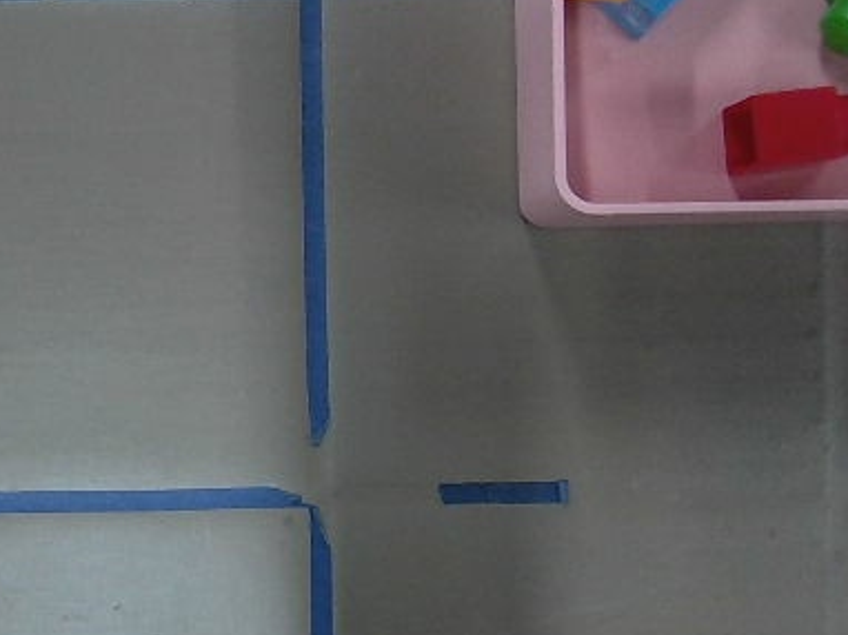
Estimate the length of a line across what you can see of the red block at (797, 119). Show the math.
Actual size ≈ 3.5 cm
Endpoints: (792, 90), (807, 170)
Size in the image = sqrt((807 - 792)^2 + (170 - 90)^2) = 81 px
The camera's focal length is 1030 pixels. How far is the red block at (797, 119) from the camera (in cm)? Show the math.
Depth = focal length * actual size / size in the image = 1030 * 3.5 / 81 = 44.5 cm
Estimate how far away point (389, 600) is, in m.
0.49
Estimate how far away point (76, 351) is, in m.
0.48
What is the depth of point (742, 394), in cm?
48.3
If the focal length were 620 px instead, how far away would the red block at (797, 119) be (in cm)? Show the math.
Depth = focal length * actual size / size in the image = 620 * 3.5 / 81 = 26.8 cm
